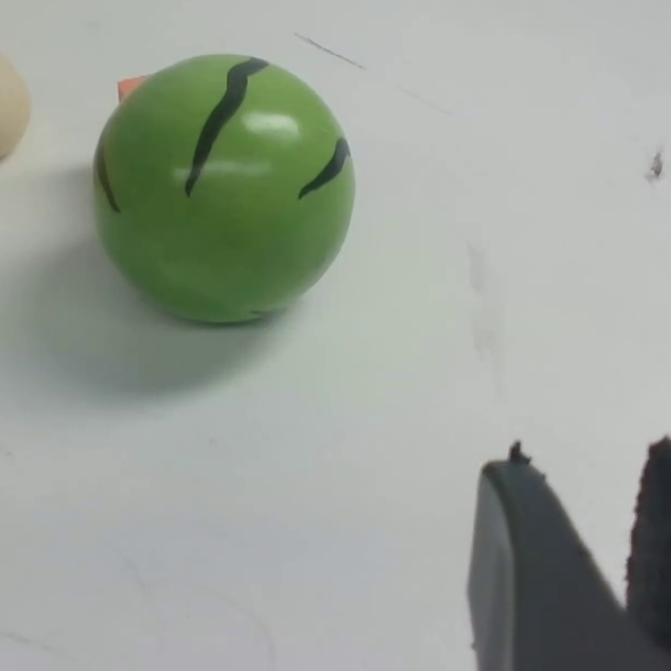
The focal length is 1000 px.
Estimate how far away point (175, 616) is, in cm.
23.5
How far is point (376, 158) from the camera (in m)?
0.363
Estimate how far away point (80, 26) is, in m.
0.443
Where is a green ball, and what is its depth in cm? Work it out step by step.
Location: (224, 168)
Endpoints: (223, 55), (223, 322)
Size in pixels = 322 - 55 = 267 px
Real size: about 7.4 cm
Depth = focal length * real size / size in pixels = 1000 * 7.4 / 267 = 27.7 cm
